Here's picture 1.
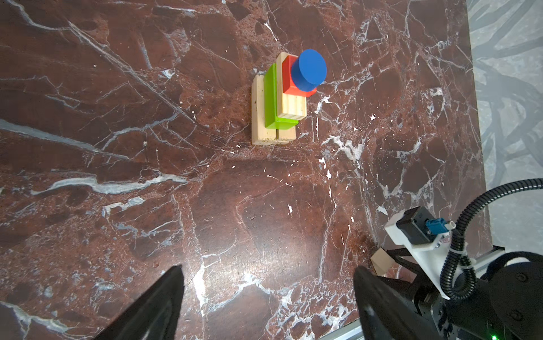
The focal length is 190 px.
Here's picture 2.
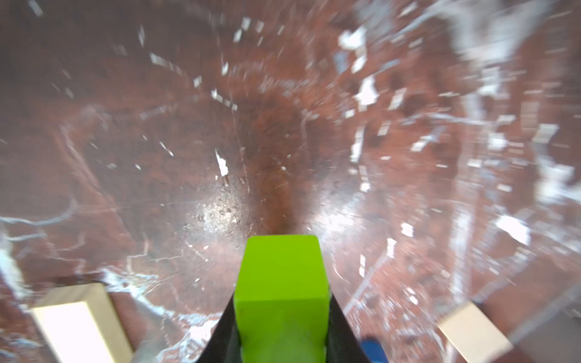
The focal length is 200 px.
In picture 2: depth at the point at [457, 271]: 14.1 centimeters
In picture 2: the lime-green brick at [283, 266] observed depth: 7.1 centimeters
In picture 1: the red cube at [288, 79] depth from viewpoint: 18.4 centimeters
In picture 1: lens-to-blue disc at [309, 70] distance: 17.0 centimeters
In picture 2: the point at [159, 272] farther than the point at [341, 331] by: 6.1 centimeters
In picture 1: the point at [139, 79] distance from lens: 20.8 centimeters
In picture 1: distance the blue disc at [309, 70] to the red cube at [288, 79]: 2.2 centimeters
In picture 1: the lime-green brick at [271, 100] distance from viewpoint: 21.3 centimeters
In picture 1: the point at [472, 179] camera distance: 47.6 centimeters
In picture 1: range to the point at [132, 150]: 20.2 centimeters
